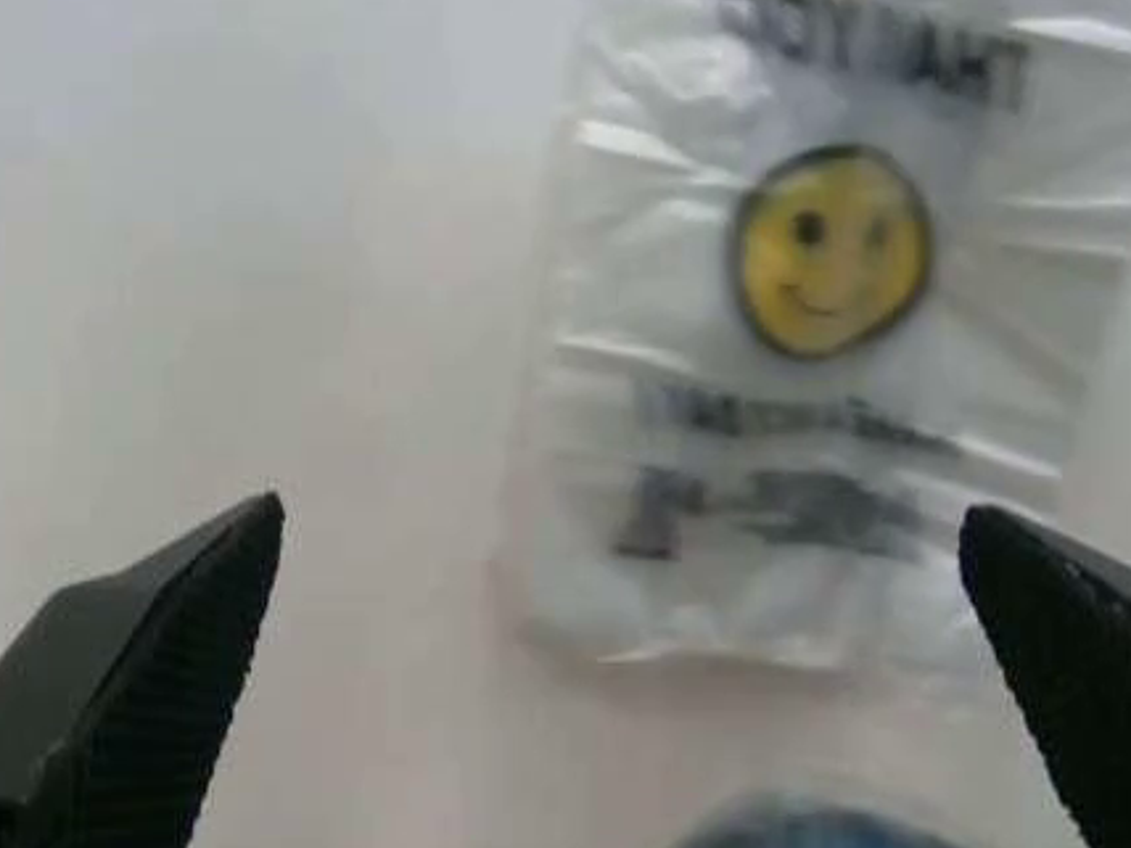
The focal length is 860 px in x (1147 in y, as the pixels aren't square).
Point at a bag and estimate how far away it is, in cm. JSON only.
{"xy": [862, 149], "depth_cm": 43.1}
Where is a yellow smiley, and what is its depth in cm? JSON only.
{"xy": [833, 228], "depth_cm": 43.8}
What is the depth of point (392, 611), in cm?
49.6
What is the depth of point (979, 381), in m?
0.47
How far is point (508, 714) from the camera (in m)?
0.54
